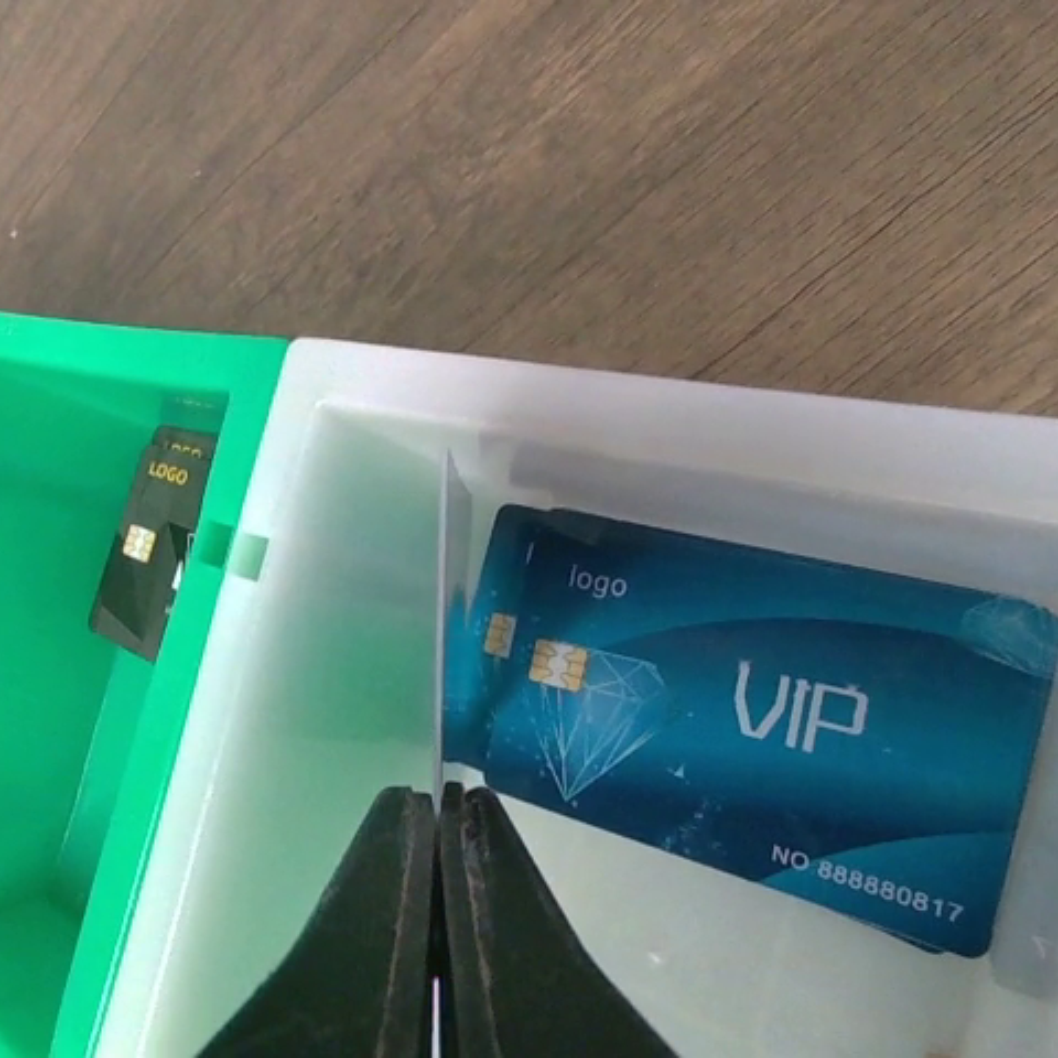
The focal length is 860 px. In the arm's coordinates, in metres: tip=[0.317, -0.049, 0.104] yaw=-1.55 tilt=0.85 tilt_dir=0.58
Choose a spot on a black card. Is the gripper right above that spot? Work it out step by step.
Black card: pixel (153, 541)
Where the gripper would land: (644, 806)
Offset right in the image ≈ -0.127 m
Offset up in the image ≈ 0.063 m
Image right, in the arm's axes = (cos(yaw), sin(yaw)) = (cos(-1.55), sin(-1.55)) = (0.021, -1.000)
Image up, in the arm's axes = (-sin(yaw), cos(yaw)) = (1.000, 0.021)
Move = offset right × image right + offset up × image up = -0.127 × (0.021, -1.000) + 0.063 × (1.000, 0.021) = (0.060, 0.128) m
Goal = tip + move = (0.317, -0.049) + (0.060, 0.128) = (0.377, 0.079) m
Length of the move = √(0.060² + 0.128²) = 0.141 m
Lined up (within 0.02 m)? 0.141 ≥ 0.02, so no
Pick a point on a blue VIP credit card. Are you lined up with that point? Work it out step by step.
Blue VIP credit card: pixel (759, 728)
Where the gripper would land: (644, 806)
Offset right in the image ≈ 0.021 m
Offset up in the image ≈ 0.013 m
Image right, in the arm's axes = (cos(yaw), sin(yaw)) = (cos(-1.55), sin(-1.55)) = (0.021, -1.000)
Image up, in the arm's axes = (-sin(yaw), cos(yaw)) = (1.000, 0.021)
Move = offset right × image right + offset up × image up = 0.021 × (0.021, -1.000) + 0.013 × (1.000, 0.021) = (0.013, -0.021) m
Goal = tip + move = (0.317, -0.049) + (0.013, -0.021) = (0.330, -0.070) m
Length of the move = √(0.013² + (-0.021)²) = 0.025 m
Lined up (within 0.02 m)? 0.025 ≥ 0.02, so no
